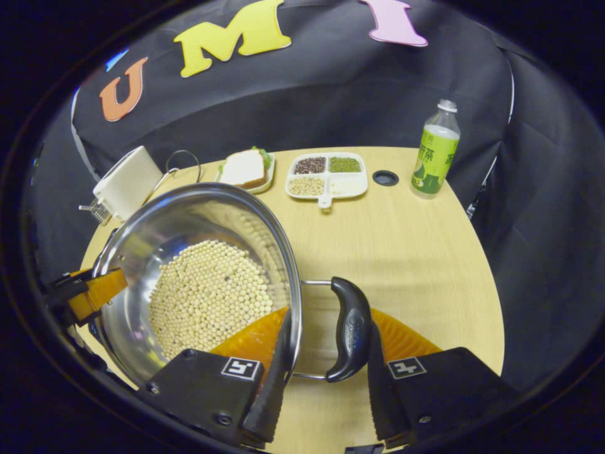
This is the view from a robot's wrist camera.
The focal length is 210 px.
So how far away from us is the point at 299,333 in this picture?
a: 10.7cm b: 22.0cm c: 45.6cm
a: 10.7cm
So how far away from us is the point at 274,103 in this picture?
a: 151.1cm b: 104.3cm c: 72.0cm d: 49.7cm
d: 49.7cm
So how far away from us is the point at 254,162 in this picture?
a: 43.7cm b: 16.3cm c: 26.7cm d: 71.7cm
a: 43.7cm
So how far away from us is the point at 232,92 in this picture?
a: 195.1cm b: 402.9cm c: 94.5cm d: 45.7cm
d: 45.7cm
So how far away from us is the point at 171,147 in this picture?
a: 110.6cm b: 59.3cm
b: 59.3cm
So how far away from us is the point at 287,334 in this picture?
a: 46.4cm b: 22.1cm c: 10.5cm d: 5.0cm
c: 10.5cm
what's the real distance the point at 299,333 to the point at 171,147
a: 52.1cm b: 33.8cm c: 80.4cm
c: 80.4cm
